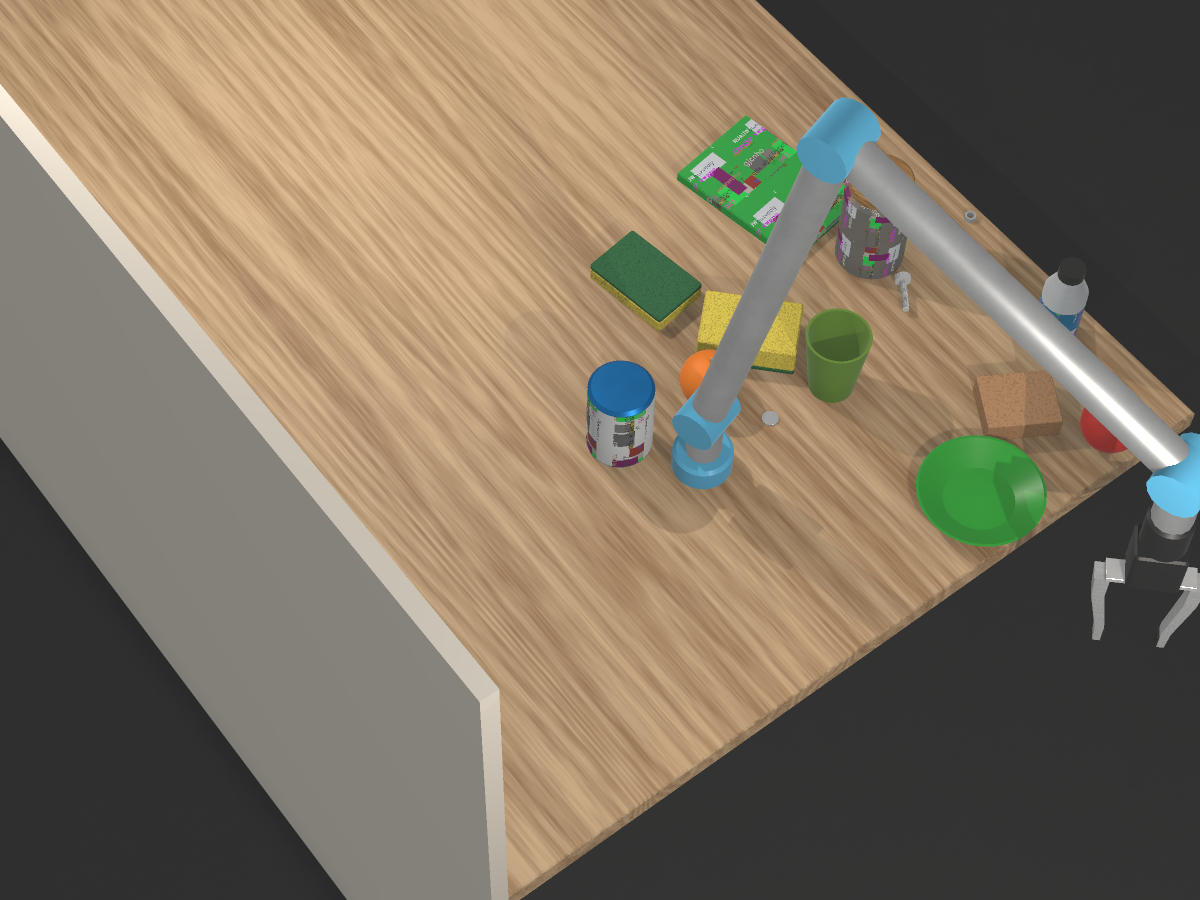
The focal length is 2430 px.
Which has more distance from the camera: the box at (1018, 405) or the point at (232, 745)? -> The point at (232, 745) is the farther one.
Please report the distance between the lens and the bolt at (903, 283). Report lengths in feet. -> Roughly 9.3 feet from the viewpoint.
depth of the point at (847, 395)
Report lengths in feet. -> 9.0 feet from the camera.
how far away is the plate at (981, 490) from the camera in this shot
Report lengths in feet. -> 8.8 feet or so.
